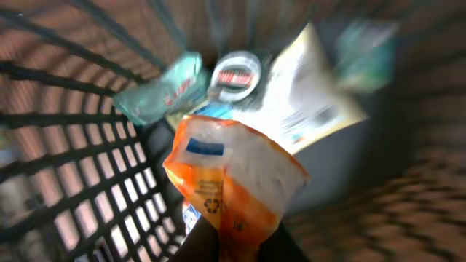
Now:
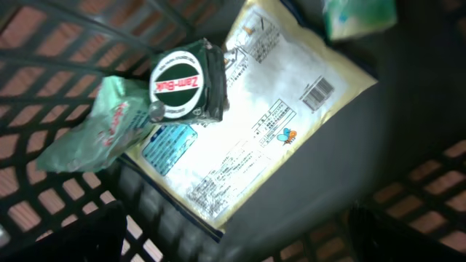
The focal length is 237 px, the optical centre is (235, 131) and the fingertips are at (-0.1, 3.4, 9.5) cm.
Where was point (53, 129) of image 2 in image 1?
[130, 80]
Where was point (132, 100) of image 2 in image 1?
[198, 80]
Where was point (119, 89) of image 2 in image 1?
[196, 69]
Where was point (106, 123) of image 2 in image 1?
[173, 89]
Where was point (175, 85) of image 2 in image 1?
[233, 79]
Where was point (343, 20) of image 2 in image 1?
[353, 75]
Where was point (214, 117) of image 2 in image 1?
[254, 108]
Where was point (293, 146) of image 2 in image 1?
[299, 146]
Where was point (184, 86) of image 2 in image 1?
[240, 82]
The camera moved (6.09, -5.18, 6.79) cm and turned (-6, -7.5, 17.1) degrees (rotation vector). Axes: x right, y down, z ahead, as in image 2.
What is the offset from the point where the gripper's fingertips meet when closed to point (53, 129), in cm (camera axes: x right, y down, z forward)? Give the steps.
Same point in image 1: (130, 80)
Lens distortion: small
Corrected for the turn = (130, 80) rotated by (6, 7.5, -17.1) degrees = (150, 85)
Parallax in x = 150 - 53 = 97 px
Pixels from centre = 150 - 235 = -85 px
Depth = (focal length · move right - pixels from centre · move ahead) / parallax = (237 · 6.09 - (-85) · 6.79) / 97 = (1443.33 - (-577.15)) / 97 = 2020.48 / 97 = 20.8 cm
Right of the camera ≈ -16.2 cm
Down from the camera ≈ -0.1 cm
Offset = (right, down, depth) - fingertips = (-16.2, -0.1, 20.8) - (-0.1, 3.4, 9.5) = (-16.1, -3.5, 11.3) cm
Would the fingertips close on that exact spot? no
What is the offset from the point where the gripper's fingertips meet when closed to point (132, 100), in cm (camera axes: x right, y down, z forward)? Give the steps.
Same point in image 1: (198, 80)
Lens distortion: small
Corrected for the turn = (198, 80) rotated by (6, 7.5, -17.1) degrees = (211, 64)
Parallax in x = 211 - 132 = 79 px
Pixels from centre = 211 - 235 = -24 px
Depth = (focal length · move right - pixels from centre · move ahead) / parallax = (237 · 6.09 - (-24) · 6.79) / 79 = (1443.33 - (-162.96)) / 79 = 1606.29 / 79 = 20.3 cm
Right of the camera = (x - centre x) · depth / focal length = (132 - 235) · 20.3 / 237 = -8.8 cm
Down from the camera = (y - centre y) · depth / focal length = (100 - 131) · 20.3 / 237 = -2.7 cm
Offset = (right, down, depth) - fingertips = (-8.8, -2.7, 20.3) - (-0.1, 3.4, 9.5) = (-8.7, -6.1, 10.8) cm
Would the fingertips close on that exact spot? no
